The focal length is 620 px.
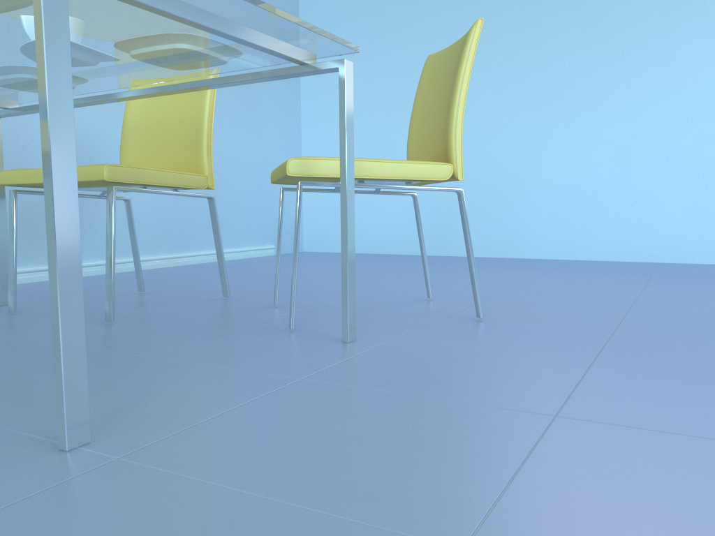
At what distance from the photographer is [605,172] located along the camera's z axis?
306 centimetres

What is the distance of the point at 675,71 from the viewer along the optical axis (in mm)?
2861

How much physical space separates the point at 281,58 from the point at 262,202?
2.54 metres

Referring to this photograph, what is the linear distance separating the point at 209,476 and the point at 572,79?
3.00m

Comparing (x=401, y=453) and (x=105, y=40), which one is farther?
(x=105, y=40)

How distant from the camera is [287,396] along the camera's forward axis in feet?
2.90

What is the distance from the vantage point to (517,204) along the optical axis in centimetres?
330

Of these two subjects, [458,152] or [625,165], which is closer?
[458,152]

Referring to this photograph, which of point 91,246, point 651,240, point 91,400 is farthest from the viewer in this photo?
point 651,240

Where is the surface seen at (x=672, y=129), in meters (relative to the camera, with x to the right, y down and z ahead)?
(1.47, -0.65, 2.89)

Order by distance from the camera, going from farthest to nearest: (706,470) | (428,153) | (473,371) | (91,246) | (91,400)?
(91,246)
(428,153)
(473,371)
(91,400)
(706,470)

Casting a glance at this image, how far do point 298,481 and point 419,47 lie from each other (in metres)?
3.29

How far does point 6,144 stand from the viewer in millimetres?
2317

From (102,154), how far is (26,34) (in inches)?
66.3

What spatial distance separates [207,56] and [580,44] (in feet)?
7.86

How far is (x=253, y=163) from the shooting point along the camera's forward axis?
142 inches

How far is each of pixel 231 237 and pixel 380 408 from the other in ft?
9.01

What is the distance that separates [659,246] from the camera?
2.96 meters

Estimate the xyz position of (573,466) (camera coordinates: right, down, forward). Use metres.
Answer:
(0.22, 0.20, 0.63)

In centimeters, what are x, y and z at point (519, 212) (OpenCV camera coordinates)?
(86, -30, 330)

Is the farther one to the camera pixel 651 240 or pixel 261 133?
pixel 261 133

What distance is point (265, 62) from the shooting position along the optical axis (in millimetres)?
1312

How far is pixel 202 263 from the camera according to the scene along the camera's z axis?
3.22 meters
